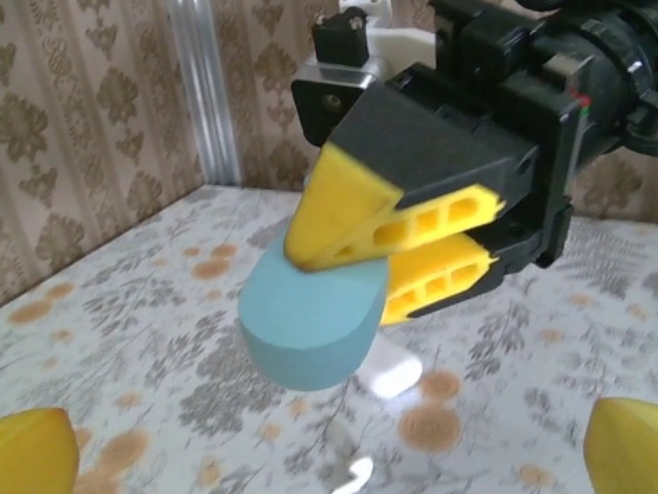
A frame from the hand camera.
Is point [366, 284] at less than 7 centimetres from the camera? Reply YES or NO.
NO
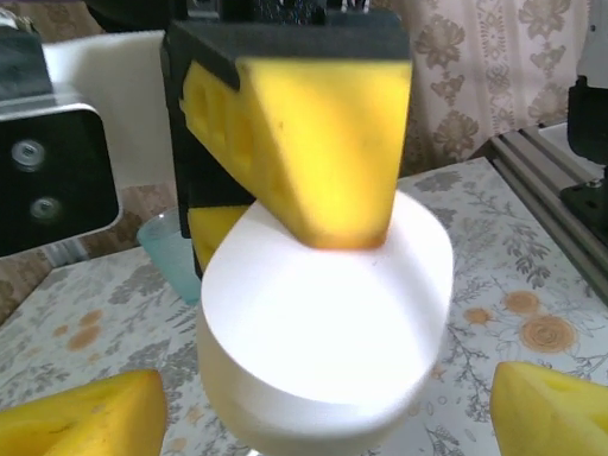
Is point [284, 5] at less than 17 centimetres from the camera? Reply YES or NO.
YES
